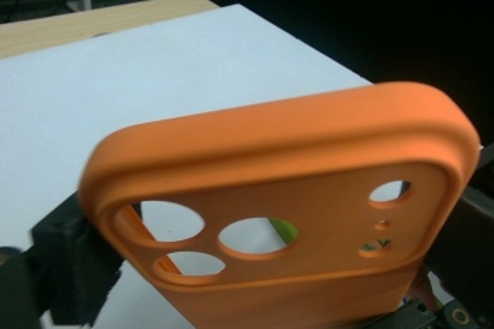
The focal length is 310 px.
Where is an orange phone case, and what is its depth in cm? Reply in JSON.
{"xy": [282, 153], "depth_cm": 5.2}
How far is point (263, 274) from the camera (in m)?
0.082
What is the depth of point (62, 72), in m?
0.300
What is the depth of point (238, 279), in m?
0.084
